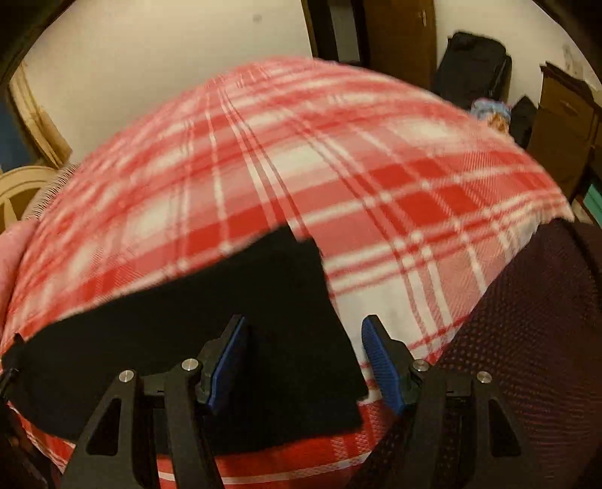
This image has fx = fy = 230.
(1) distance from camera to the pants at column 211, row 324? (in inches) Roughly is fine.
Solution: It's 6 inches away.
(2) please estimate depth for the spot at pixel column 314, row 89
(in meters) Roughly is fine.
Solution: 0.43 meters or so.
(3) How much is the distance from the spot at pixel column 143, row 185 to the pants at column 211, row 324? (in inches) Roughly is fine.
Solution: Around 12 inches, point to point.
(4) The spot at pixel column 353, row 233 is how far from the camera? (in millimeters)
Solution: Roughly 175 millimeters from the viewpoint.
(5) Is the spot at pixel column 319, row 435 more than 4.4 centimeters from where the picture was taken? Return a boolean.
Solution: True
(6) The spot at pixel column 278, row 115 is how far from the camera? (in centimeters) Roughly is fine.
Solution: It's 35 centimeters away.
